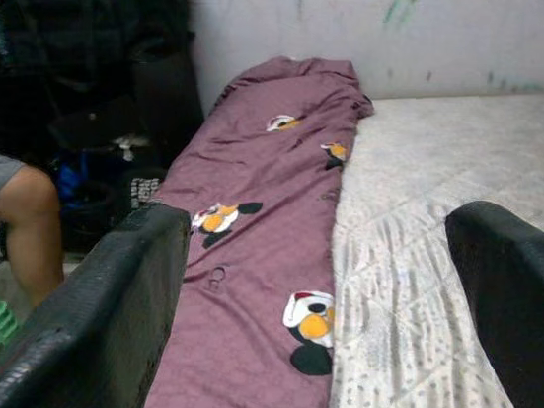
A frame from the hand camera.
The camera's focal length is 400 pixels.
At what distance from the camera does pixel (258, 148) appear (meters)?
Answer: Approximately 0.952 meters.
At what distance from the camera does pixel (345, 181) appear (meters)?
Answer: Approximately 0.841 meters.
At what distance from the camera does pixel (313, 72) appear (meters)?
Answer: Approximately 1.198 meters.
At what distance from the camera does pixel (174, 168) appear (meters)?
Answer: Approximately 0.952 meters.
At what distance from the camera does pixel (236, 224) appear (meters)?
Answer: Approximately 0.719 meters.
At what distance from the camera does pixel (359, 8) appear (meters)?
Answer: Approximately 1.145 meters.
